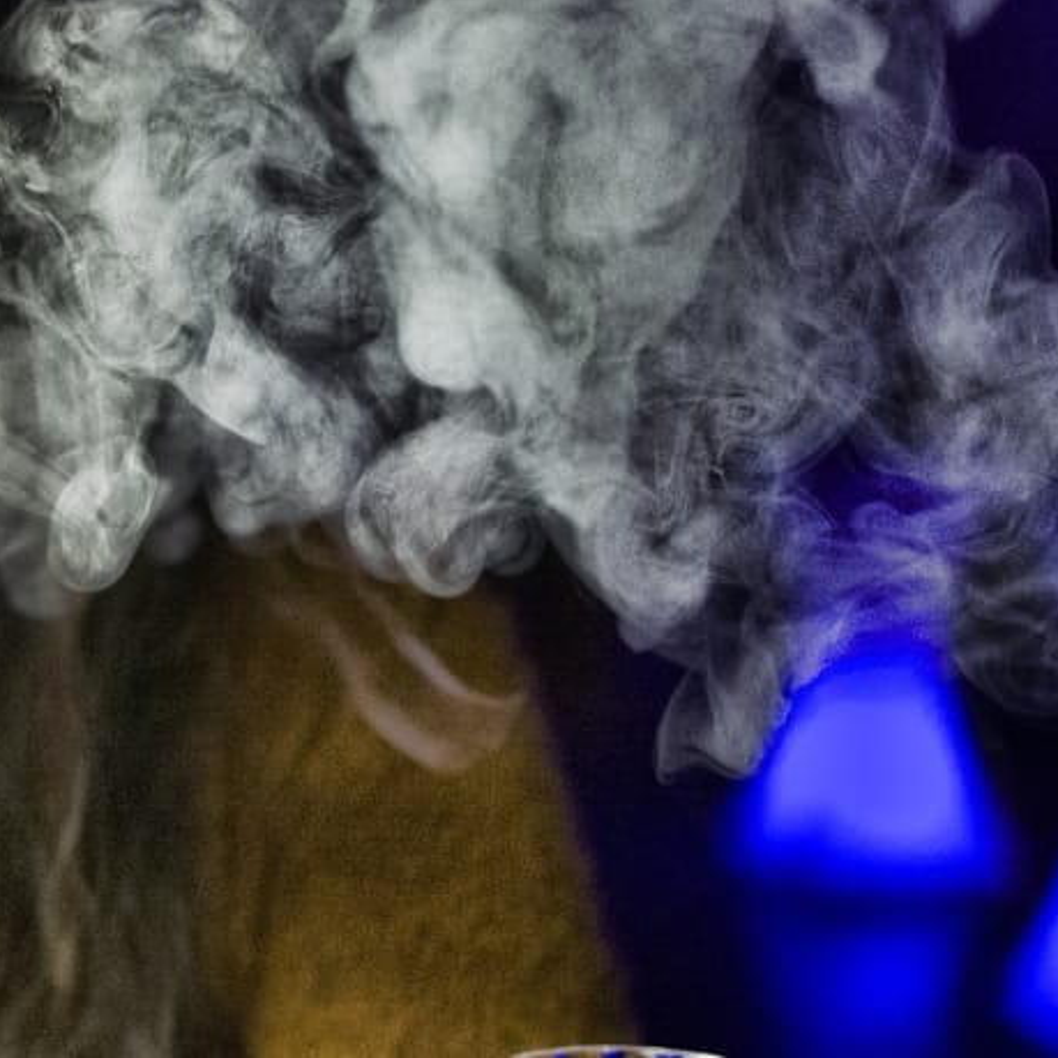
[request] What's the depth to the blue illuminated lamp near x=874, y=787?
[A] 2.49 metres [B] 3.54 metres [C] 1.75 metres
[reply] [C]
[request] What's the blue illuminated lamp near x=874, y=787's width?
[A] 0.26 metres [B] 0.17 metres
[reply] [B]
